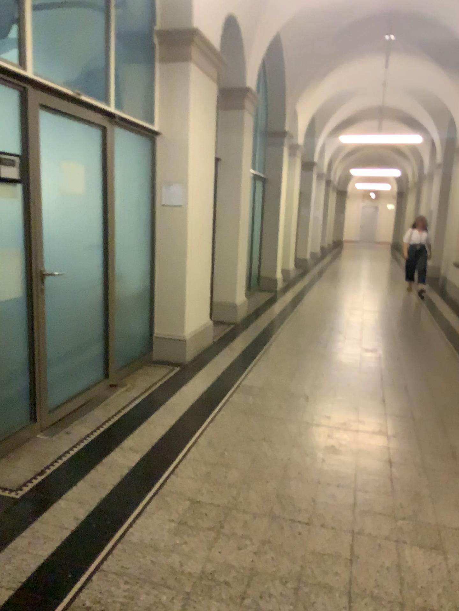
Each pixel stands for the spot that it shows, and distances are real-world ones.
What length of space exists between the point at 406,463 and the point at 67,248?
263cm

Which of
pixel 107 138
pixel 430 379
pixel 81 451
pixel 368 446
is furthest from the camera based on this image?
pixel 430 379

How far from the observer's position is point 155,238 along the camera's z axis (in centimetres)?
478

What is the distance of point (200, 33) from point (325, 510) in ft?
13.4

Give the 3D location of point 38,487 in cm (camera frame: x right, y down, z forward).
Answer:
(-101, 100, 264)

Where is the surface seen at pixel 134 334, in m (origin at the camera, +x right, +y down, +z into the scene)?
(-0.87, 0.33, 4.59)

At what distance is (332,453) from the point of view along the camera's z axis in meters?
3.19

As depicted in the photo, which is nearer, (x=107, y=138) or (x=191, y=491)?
(x=191, y=491)

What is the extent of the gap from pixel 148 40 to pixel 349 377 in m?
3.56

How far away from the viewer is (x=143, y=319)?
4.73m

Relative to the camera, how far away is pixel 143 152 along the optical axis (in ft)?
14.7

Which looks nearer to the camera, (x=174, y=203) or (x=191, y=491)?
(x=191, y=491)

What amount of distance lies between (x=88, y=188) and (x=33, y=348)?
1.31 meters

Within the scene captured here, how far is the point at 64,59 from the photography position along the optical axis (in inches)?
125

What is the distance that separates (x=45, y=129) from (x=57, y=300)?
3.64 feet

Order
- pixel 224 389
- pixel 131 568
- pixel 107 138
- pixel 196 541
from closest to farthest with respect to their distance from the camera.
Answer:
pixel 131 568
pixel 196 541
pixel 107 138
pixel 224 389

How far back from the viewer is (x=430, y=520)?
2.51m

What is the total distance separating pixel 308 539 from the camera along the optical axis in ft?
7.60

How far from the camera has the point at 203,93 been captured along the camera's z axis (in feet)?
15.7

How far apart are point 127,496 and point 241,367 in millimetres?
2386

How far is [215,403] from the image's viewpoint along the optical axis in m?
3.96

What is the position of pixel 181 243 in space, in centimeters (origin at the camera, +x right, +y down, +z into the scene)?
(-45, -54, 484)

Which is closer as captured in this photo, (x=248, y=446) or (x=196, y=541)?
(x=196, y=541)
